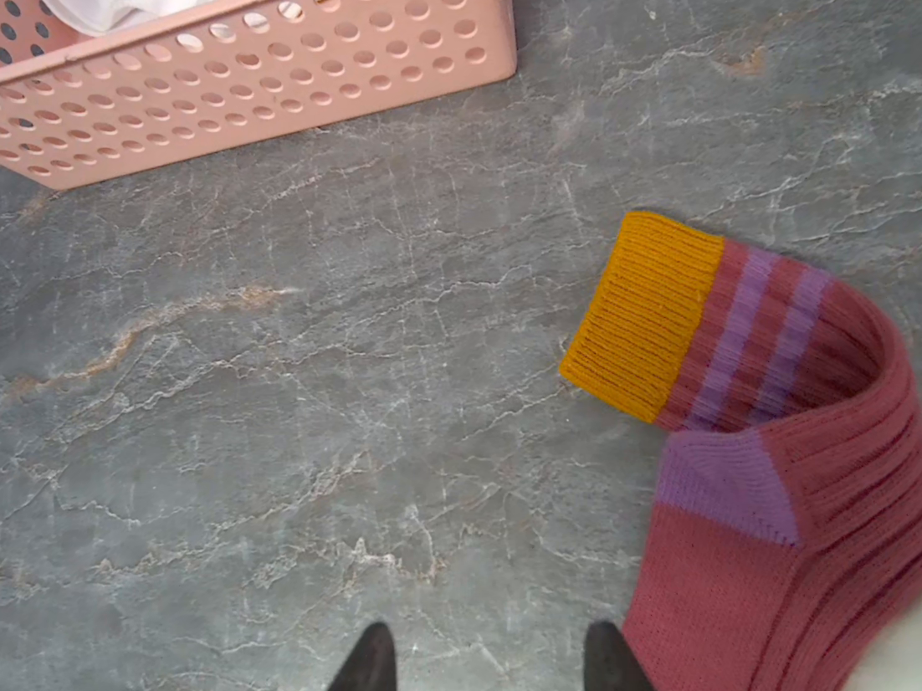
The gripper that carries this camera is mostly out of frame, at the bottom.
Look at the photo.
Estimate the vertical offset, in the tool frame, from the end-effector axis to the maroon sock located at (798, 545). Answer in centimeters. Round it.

Move 5 cm down.

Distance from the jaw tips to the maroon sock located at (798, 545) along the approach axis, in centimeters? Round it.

7 cm ahead.

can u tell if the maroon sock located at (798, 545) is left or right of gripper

I'd say right.

